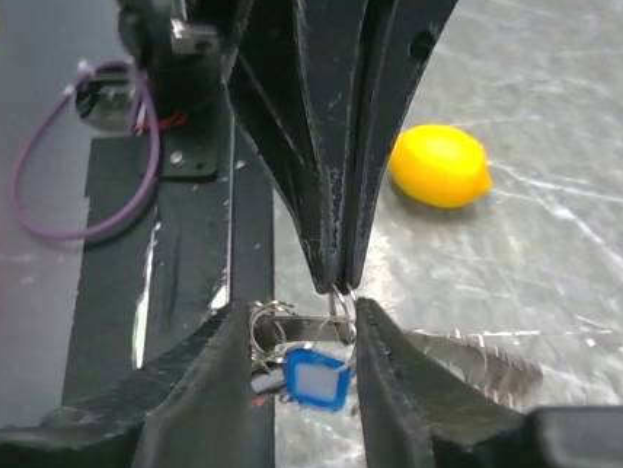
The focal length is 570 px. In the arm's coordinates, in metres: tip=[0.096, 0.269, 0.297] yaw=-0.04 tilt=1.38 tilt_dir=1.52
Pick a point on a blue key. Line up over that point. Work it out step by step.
Blue key: at (318, 379)
Where the gripper would land: (300, 358)
Offset right in the picture ~ 0.006 m
Offset up in the picture ~ -0.006 m
Picture right, in the arm's axes = (cos(yaw), sin(yaw)) = (cos(-0.04), sin(-0.04)) = (0.999, -0.040)
Picture up, in the arm's axes = (-sin(yaw), cos(yaw)) = (0.040, 0.999)
Move = offset right * picture right + offset up * picture up = 0.006 * (0.999, -0.040) + (-0.006) * (0.040, 0.999) = (0.006, -0.006) m
Goal = tip + move = (0.096, 0.269) + (0.006, -0.006) = (0.102, 0.263) m
Length of the move = sqrt(0.006**2 + (-0.006)**2) = 0.008 m
Lined up to begin with (within 0.02 m)? 0.008 < 0.02, so yes
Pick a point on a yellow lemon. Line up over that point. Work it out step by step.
Yellow lemon: at (437, 162)
Where the gripper would land: (300, 358)
Offset right in the picture ~ 0.108 m
Offset up in the picture ~ 0.227 m
Picture right, in the arm's axes = (cos(yaw), sin(yaw)) = (cos(-0.04), sin(-0.04)) = (0.999, -0.040)
Picture up, in the arm's axes = (-sin(yaw), cos(yaw)) = (0.040, 0.999)
Move = offset right * picture right + offset up * picture up = 0.108 * (0.999, -0.040) + 0.227 * (0.040, 0.999) = (0.117, 0.222) m
Goal = tip + move = (0.096, 0.269) + (0.117, 0.222) = (0.213, 0.491) m
Length of the move = sqrt(0.117**2 + 0.222**2) = 0.251 m
Lined up to begin with (within 0.02 m)? 0.251 >= 0.02, so no
